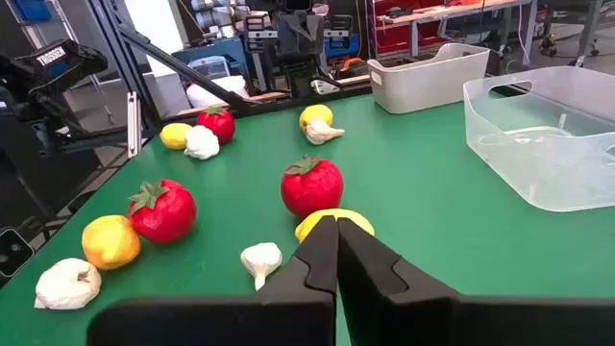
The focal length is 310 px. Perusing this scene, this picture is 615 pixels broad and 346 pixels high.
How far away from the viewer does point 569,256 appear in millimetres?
251

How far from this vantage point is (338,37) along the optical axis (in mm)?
551

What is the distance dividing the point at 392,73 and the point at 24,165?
2.720 m

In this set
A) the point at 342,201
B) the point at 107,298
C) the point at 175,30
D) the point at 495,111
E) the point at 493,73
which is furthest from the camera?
the point at 175,30

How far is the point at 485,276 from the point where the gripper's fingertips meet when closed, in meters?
0.202

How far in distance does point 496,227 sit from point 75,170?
3283mm

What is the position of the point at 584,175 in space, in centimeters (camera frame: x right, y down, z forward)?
(24.2, 0.0, 27.0)

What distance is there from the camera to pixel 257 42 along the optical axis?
578 millimetres

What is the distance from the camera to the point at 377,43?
3.872m

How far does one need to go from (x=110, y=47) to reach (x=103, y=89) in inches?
148.91

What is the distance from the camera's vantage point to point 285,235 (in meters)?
0.332

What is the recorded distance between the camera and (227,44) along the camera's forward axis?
2.571 metres

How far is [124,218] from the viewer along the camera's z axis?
13.30 inches

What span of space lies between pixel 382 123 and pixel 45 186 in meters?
2.785

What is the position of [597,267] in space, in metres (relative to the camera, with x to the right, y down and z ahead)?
(0.224, 0.071, 0.239)

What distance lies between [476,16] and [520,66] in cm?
74.0

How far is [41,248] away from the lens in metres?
0.386

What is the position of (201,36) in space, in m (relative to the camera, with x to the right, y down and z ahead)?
(-1.064, -1.399, 3.107)

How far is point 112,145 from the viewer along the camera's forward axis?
2.489ft

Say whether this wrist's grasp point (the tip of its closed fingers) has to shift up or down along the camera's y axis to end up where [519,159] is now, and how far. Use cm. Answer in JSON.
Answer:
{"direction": "up", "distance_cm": 3.5}

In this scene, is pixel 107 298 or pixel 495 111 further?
pixel 495 111

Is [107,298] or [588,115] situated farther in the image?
[588,115]

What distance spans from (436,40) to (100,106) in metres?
3.922

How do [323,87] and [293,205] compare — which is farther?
[323,87]

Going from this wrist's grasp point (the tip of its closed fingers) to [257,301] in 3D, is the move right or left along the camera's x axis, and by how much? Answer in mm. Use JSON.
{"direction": "left", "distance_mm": 16}

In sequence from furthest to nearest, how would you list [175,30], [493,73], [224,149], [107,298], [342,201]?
[175,30]
[493,73]
[224,149]
[342,201]
[107,298]

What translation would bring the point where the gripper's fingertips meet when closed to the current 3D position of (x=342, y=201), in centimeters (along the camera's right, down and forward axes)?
(3.1, 1.2, 26.2)
